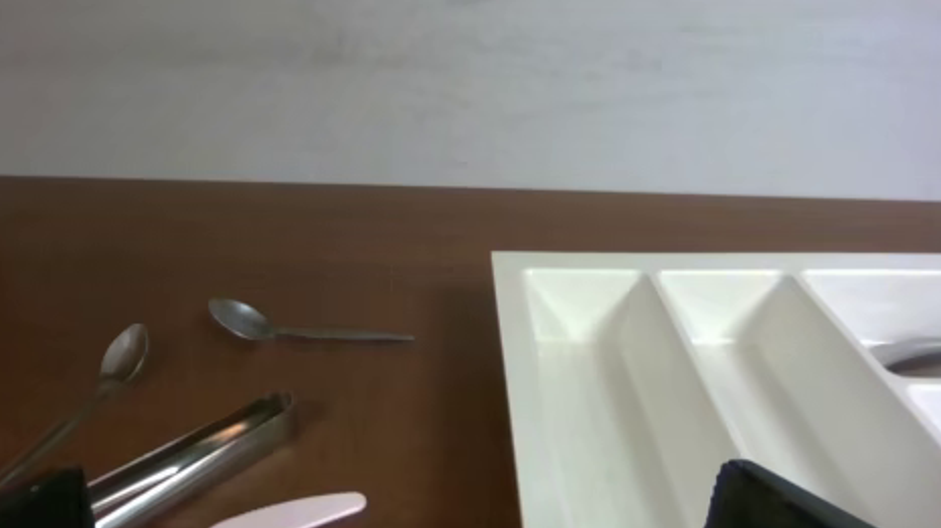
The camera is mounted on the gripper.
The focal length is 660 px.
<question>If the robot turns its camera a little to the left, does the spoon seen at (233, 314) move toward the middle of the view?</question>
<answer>yes</answer>
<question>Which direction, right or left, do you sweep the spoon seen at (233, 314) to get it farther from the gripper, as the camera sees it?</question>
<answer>left</answer>
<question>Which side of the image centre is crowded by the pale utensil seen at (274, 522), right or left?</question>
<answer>left</answer>
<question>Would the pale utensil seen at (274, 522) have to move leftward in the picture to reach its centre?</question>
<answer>no</answer>
